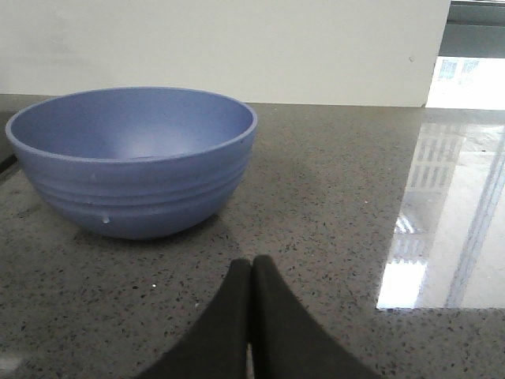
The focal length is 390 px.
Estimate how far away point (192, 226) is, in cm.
24.2
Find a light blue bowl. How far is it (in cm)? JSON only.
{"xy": [136, 163], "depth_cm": 18.4}
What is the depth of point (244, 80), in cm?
54.9
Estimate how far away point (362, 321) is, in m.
0.198
